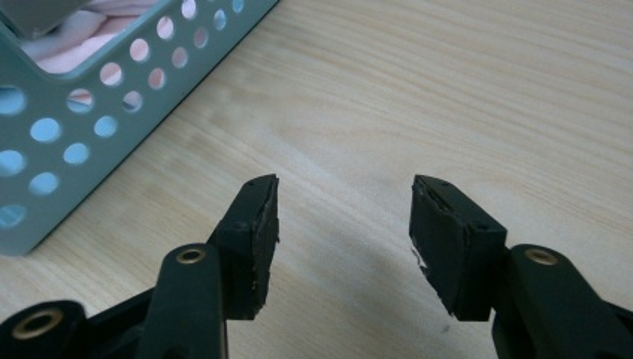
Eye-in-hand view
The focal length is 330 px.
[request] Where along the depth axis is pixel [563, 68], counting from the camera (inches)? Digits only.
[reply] 7
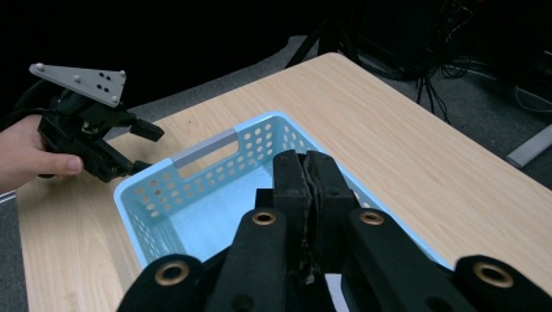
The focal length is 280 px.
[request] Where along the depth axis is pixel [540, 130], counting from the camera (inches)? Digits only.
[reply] 53
